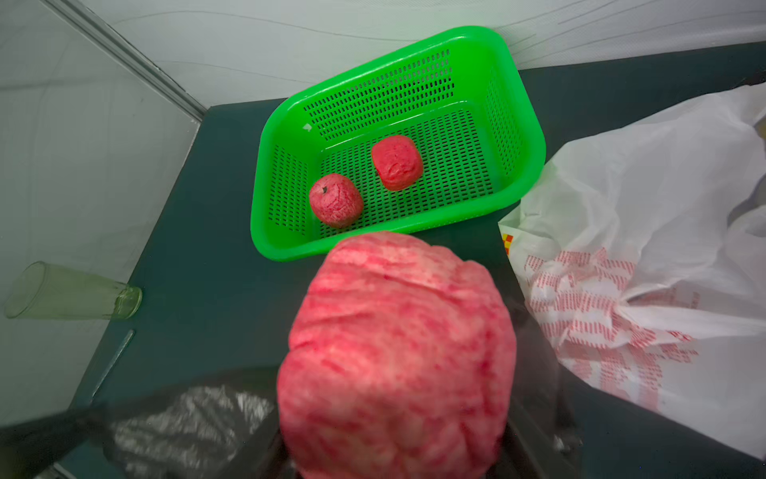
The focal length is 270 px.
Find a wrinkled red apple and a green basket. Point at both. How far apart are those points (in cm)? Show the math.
Wrinkled red apple: at (336, 202), depth ≈ 37.3 cm
Green basket: at (443, 92), depth ≈ 42.9 cm
Gap in the image plane ≈ 23.3 cm
Depth gap = 42.9 - 37.3 = 5.6 cm
Straight-line distance = √(gap in the image plane² + depth gap²) = √(23.3² + 5.6²) = 24.0 cm
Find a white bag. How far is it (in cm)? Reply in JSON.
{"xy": [642, 282], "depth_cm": 22.8}
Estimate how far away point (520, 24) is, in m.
0.40
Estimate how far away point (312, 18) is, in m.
0.44
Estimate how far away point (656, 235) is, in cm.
24.7
